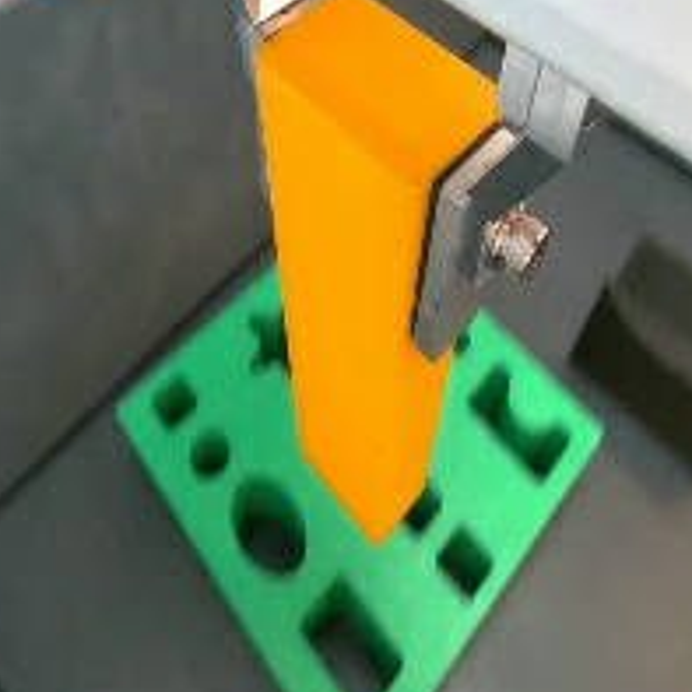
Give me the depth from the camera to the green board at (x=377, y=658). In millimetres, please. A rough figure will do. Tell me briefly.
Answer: 340 millimetres, roughly.
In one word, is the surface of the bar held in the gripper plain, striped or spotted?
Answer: Plain
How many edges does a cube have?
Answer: Twelve edges
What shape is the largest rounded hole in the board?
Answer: Round or oval
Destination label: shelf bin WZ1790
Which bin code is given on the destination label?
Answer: The bin code on the label is WZ1790.
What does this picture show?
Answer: A gripper holds a long bar above a flat board with variously shaped holes, on a dark grey surface.
